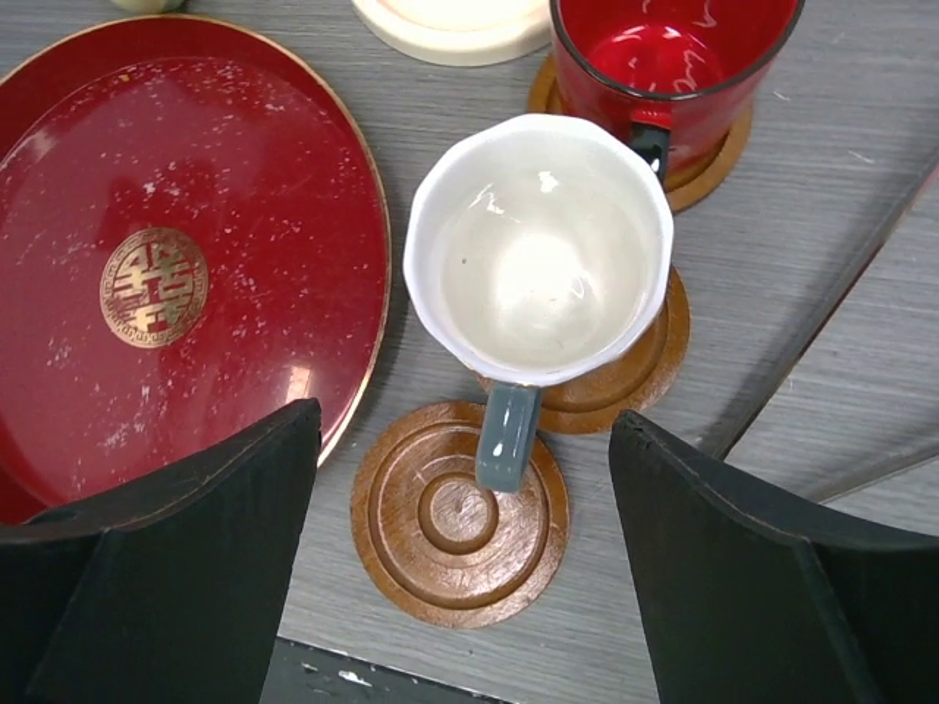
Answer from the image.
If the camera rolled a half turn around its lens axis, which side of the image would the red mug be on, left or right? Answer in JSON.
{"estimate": "left"}

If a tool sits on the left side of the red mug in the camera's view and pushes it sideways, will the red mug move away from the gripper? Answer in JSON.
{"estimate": "yes"}

